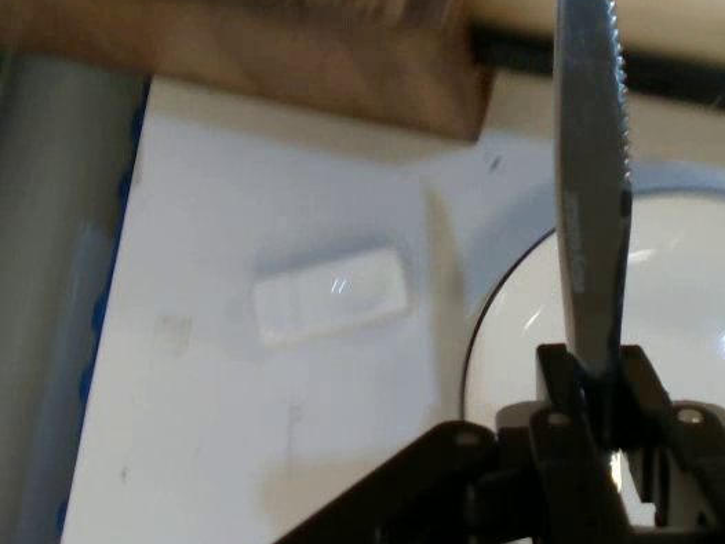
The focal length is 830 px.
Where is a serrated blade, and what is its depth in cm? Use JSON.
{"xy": [589, 77], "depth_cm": 15.1}
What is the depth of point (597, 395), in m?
0.17
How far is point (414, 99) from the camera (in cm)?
36.4
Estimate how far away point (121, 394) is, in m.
0.42
